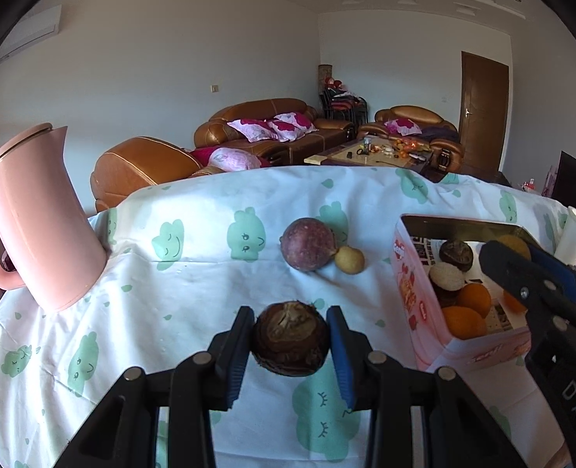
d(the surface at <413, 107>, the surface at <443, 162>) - 120 cm.
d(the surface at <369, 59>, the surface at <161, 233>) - 464 cm.
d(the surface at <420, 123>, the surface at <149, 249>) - 398 cm.
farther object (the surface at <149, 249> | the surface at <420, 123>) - The surface at <420, 123>.
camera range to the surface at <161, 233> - 26 cm.
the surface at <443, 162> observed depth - 263 cm.
